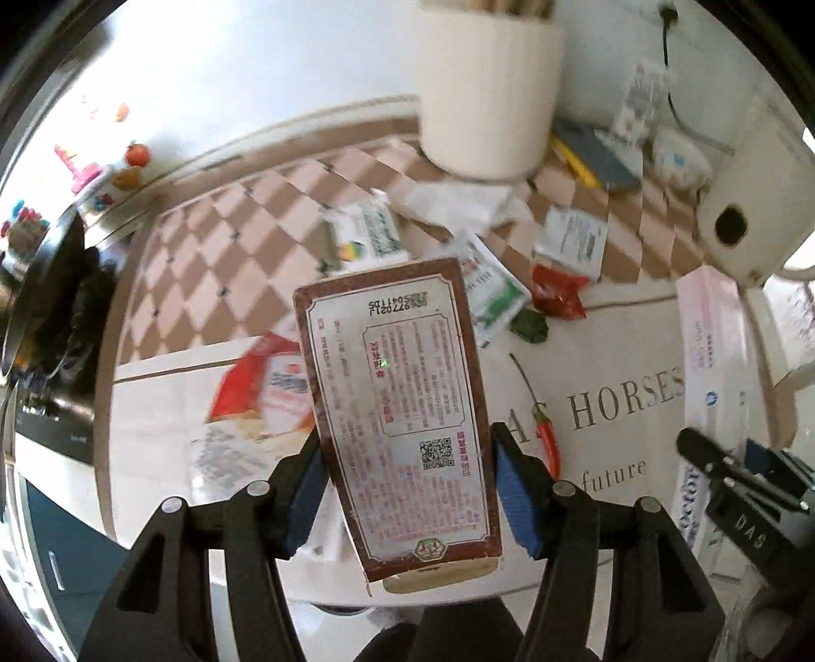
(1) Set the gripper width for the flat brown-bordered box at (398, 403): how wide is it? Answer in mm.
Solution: 60 millimeters
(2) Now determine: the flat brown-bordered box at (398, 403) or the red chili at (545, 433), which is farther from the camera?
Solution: the red chili
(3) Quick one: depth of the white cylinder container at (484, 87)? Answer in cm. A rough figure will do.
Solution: 22 centimeters
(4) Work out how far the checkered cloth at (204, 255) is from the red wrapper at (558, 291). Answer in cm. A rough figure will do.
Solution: 45 centimeters
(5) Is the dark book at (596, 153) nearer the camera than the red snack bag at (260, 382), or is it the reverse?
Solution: the red snack bag
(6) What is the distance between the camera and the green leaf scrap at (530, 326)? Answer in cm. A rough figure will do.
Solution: 28 centimeters
